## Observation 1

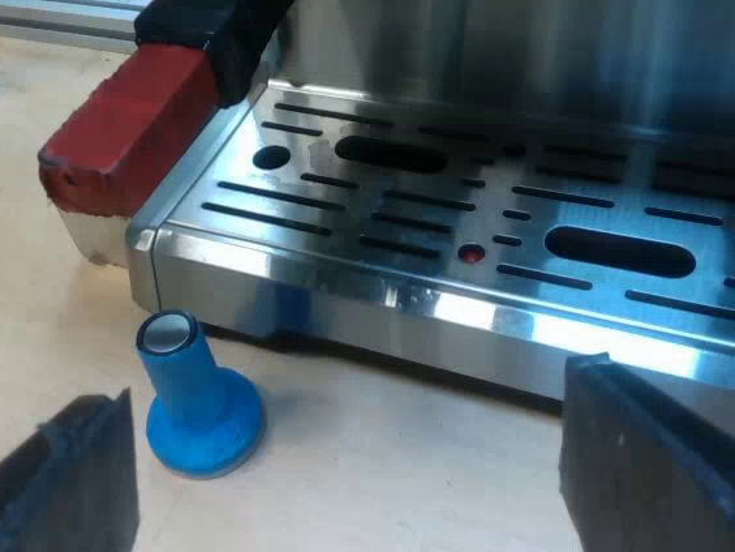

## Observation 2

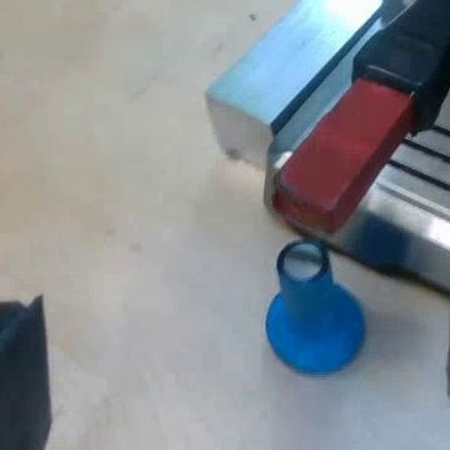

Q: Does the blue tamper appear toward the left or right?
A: right
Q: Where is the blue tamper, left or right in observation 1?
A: left
